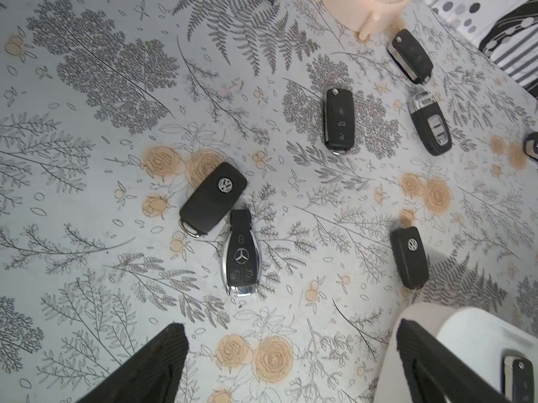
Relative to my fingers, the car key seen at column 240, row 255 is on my left.
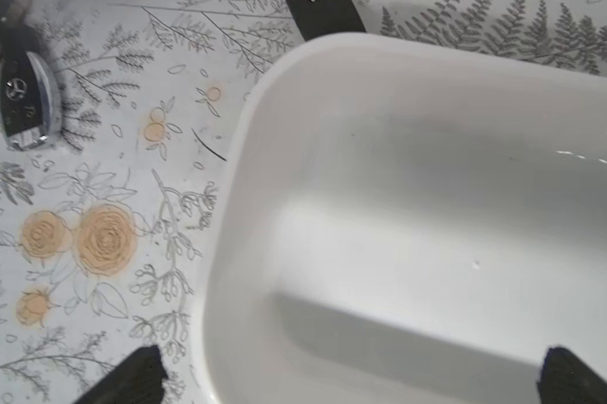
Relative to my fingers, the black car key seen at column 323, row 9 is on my left.
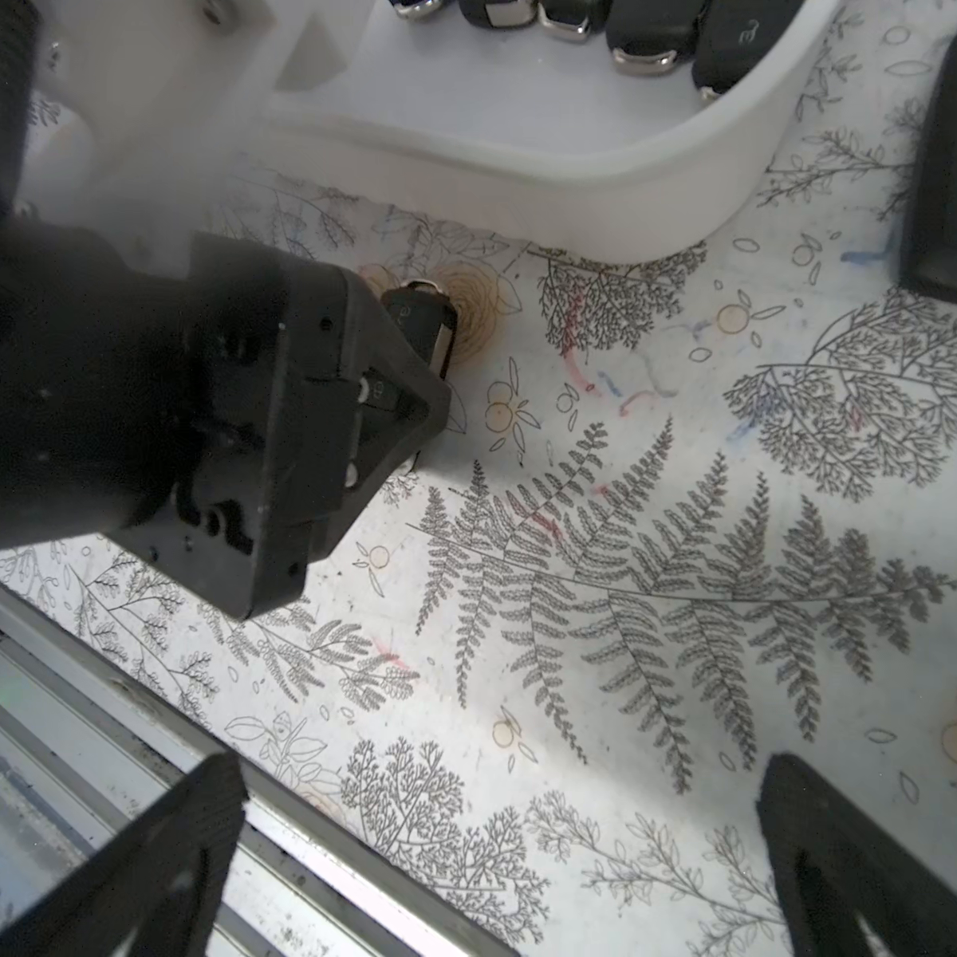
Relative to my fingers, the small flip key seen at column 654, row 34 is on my right.
